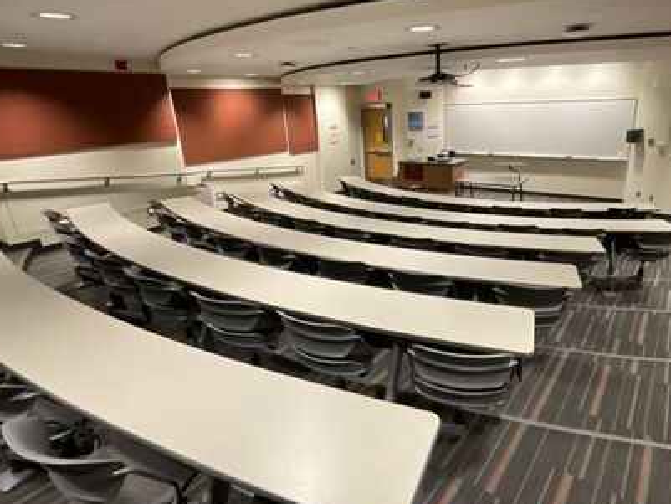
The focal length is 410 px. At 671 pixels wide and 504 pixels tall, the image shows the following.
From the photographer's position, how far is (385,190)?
729 centimetres

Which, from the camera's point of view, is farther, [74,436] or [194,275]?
[194,275]

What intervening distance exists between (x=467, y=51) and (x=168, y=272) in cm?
488

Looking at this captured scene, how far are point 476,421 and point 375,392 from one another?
77 cm

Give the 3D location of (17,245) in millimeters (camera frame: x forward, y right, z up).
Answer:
(6895, -4655, 62)

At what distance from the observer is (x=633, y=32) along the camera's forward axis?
4.27 meters

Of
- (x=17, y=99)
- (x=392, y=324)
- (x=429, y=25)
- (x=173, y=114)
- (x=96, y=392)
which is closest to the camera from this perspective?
(x=96, y=392)

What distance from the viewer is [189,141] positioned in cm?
877

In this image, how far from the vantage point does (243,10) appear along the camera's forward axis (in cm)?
391

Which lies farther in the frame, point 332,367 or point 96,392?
point 332,367

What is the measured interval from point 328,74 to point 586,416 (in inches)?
307

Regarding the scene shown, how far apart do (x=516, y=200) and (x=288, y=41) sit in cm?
693

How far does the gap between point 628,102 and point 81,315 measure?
9.83 metres

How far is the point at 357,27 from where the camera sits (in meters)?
3.76

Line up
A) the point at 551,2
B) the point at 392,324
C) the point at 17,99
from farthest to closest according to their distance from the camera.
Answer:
the point at 17,99 > the point at 551,2 > the point at 392,324

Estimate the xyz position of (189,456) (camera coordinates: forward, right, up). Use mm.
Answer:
(1452, -486, -708)

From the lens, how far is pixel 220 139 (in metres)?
9.25

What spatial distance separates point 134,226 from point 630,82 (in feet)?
30.6

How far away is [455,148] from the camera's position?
1075 centimetres

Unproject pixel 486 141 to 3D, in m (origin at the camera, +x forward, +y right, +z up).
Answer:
(10.16, 3.94, 2.83)

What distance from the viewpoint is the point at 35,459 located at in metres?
1.51

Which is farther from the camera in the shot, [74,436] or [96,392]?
[74,436]

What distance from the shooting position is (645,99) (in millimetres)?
7415
